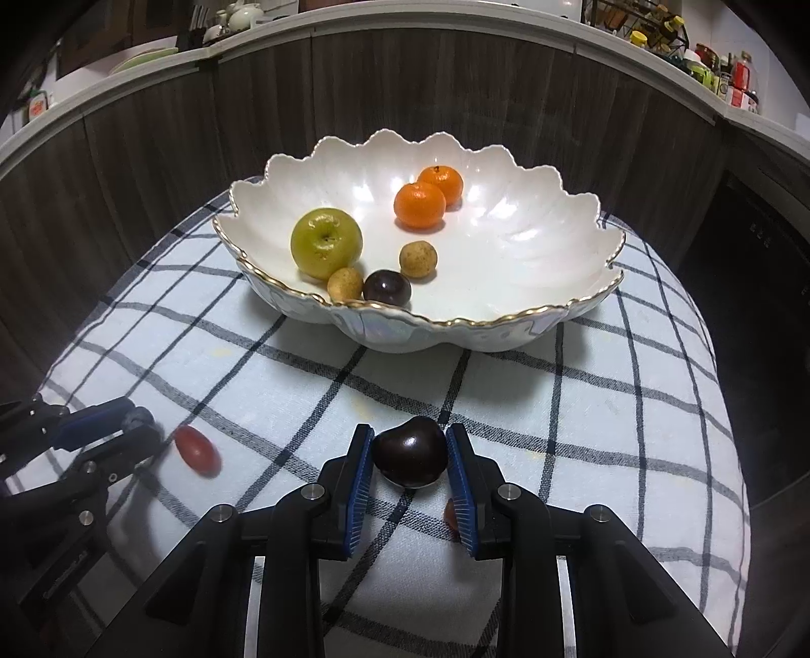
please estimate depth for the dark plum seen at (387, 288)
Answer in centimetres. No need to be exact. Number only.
17
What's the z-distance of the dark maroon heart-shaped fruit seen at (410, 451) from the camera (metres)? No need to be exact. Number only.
0.11
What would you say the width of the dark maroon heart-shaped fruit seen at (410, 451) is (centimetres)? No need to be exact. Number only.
3
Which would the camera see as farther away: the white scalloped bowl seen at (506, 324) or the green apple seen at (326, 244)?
green apple
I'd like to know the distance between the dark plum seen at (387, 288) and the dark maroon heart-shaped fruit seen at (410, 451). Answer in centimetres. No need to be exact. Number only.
10
